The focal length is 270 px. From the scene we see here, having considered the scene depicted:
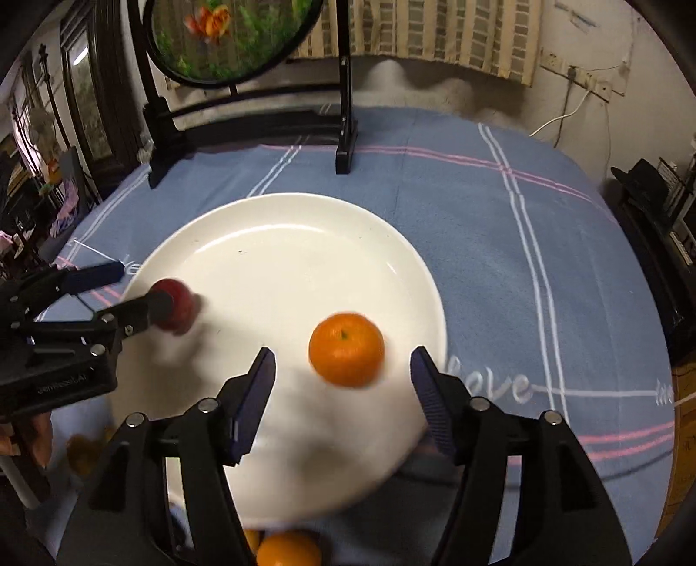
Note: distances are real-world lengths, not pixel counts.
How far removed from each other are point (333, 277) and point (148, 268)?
172 mm

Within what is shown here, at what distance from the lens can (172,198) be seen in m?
0.310

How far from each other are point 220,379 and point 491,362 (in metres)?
0.189

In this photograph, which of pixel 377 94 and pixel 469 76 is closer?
pixel 469 76

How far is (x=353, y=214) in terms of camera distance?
0.704 ft

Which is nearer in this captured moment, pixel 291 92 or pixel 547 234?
pixel 547 234

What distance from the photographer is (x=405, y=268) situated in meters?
0.185

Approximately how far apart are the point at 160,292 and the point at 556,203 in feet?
1.396

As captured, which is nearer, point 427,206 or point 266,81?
point 427,206

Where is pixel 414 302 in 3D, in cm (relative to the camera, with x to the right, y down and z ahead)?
(4.6, 1.2, 17.2)

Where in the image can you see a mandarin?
(286, 548)

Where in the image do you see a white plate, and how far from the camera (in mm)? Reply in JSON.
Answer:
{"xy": [283, 243], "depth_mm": 230}

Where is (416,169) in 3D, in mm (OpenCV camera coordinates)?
(88, -142, 301)

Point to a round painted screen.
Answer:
[230, 34]

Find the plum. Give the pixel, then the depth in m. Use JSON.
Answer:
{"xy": [178, 311], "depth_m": 0.176}

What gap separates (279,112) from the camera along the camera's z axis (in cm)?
33.1

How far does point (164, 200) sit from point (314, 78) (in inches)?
31.92

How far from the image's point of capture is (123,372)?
0.148m

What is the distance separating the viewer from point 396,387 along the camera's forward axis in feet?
0.499

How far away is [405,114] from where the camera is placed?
420mm

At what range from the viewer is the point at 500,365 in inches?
6.21
